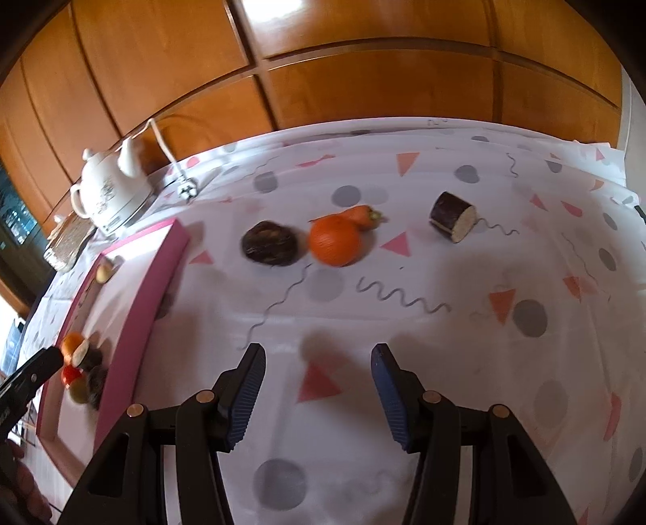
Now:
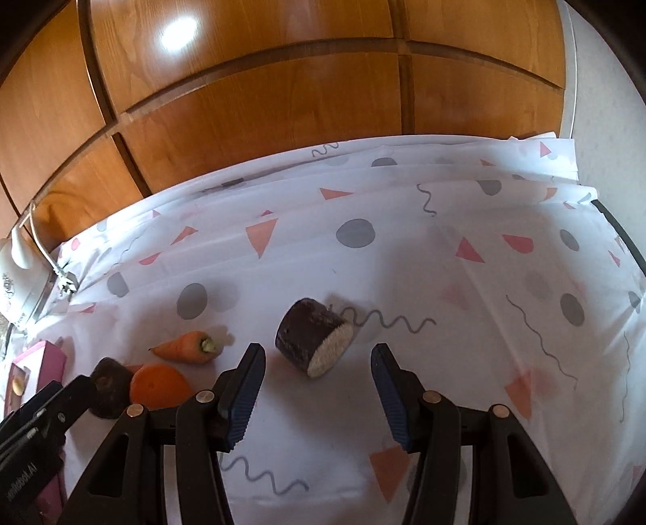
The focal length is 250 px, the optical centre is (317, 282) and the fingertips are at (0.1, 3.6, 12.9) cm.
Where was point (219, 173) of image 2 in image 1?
[349, 122]
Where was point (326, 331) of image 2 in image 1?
[463, 208]
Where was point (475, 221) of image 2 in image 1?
[543, 187]
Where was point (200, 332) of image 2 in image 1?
[368, 206]
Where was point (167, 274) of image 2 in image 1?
[318, 178]
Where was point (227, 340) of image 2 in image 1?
[382, 219]
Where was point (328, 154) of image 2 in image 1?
[439, 125]
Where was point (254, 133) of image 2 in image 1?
[381, 98]
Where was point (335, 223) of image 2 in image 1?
[455, 165]
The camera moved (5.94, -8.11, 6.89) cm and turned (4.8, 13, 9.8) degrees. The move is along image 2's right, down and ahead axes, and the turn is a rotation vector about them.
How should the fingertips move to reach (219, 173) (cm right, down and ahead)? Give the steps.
In image 1: (349, 122)
Lens distortion: too large to triangulate
Depth by eye ≈ 27.8 cm
Right of the camera ≈ -12.4 cm
Down from the camera ≈ -13.9 cm
Offset = (right, down, depth) − fingertips = (-12.4, -13.9, 27.8) − (0.1, 3.6, 12.9) = (-12.5, -17.5, 14.9) cm
Between the fingers? no
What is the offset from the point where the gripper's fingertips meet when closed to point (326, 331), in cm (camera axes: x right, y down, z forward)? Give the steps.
In image 1: (463, 208)
Lens distortion: too large to triangulate
Depth by eye ≈ 11.4 cm
Right of the camera = (x − centre x) × depth ÷ focal length = (326 − 317) × 11.4 ÷ 250 = 0.4 cm
Down from the camera = (y − centre y) × depth ÷ focal length = (331 − 282) × 11.4 ÷ 250 = 2.2 cm
Offset = (right, down, depth) − fingertips = (0.4, 2.2, 11.4) − (0.1, 3.6, 12.9) = (0.3, -1.4, -1.5) cm
Between the fingers? maybe
